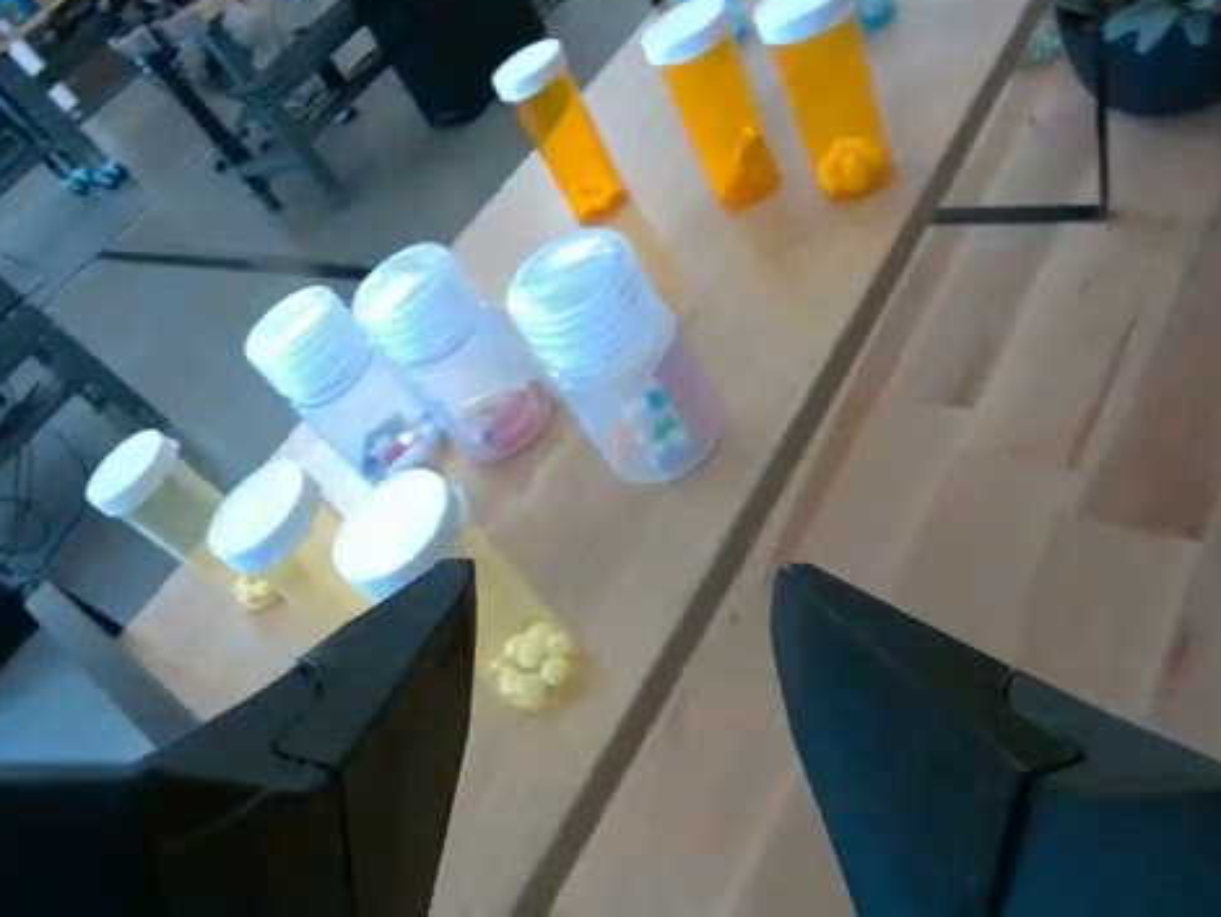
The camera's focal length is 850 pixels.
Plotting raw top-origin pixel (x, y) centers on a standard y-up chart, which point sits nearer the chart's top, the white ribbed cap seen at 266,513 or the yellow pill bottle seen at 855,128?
The white ribbed cap.
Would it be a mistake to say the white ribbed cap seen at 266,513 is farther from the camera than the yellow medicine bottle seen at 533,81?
Yes.
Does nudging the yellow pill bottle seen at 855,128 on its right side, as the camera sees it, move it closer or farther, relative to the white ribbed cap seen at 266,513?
Closer.
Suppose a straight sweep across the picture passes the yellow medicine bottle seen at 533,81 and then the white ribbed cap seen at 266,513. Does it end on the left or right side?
Left.
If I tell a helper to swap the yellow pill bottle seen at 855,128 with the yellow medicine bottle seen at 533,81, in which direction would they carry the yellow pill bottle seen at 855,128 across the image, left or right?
Left.
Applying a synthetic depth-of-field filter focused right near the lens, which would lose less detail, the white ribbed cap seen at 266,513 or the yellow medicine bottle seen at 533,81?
The white ribbed cap.
